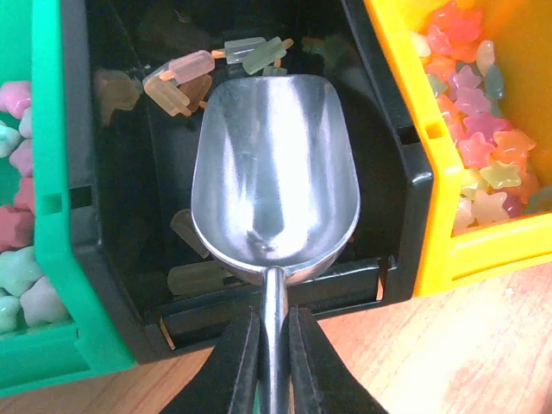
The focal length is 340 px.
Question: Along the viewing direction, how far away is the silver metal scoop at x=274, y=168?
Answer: 0.120 m from the camera.

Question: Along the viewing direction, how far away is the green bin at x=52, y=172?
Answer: 0.109 m from the camera.

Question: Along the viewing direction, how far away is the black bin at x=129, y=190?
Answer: 0.141 m from the camera.

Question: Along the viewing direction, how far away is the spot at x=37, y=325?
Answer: 0.146 m from the camera.

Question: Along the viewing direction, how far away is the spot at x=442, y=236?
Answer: 0.131 m from the camera.

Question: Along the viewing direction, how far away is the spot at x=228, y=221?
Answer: 0.109 m from the camera.

